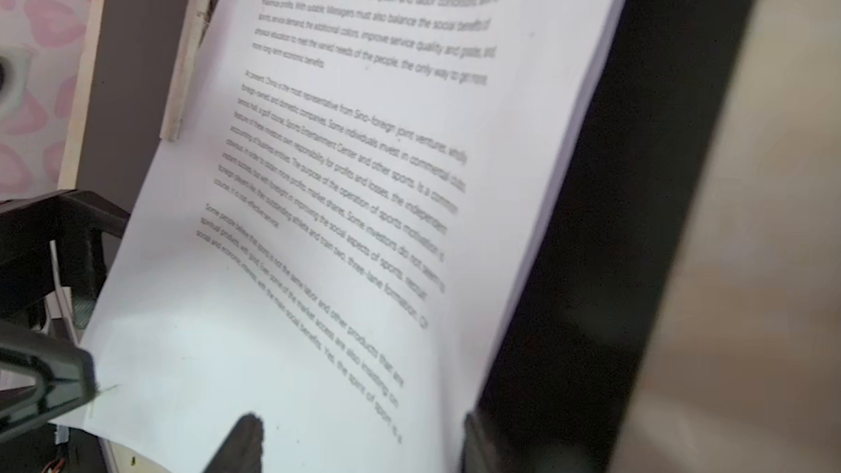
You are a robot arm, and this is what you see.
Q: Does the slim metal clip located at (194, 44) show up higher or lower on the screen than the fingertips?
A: Higher
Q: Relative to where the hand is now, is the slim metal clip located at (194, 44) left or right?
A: Left
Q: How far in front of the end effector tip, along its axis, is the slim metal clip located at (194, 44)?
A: ~164 mm
